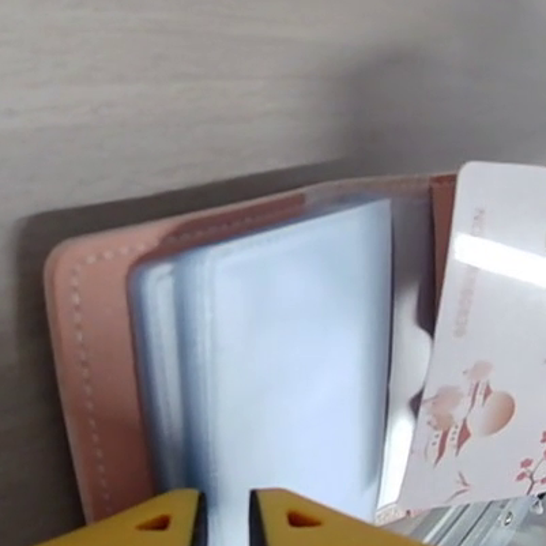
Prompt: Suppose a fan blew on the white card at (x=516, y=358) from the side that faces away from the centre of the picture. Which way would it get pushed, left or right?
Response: Left.

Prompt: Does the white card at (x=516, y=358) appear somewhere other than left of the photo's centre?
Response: Yes.

